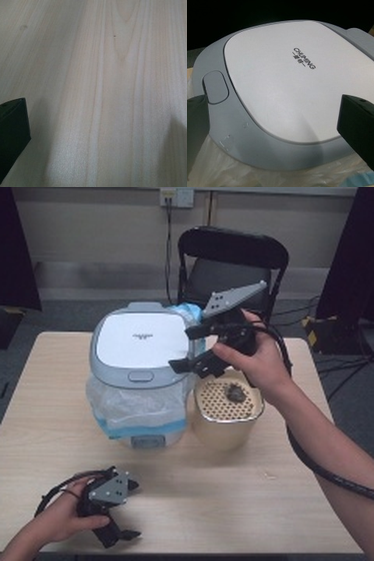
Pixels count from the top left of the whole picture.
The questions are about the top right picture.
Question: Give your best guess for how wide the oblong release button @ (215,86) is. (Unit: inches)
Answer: 0.8 inches

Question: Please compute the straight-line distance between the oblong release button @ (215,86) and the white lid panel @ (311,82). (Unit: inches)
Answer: 3.5 inches

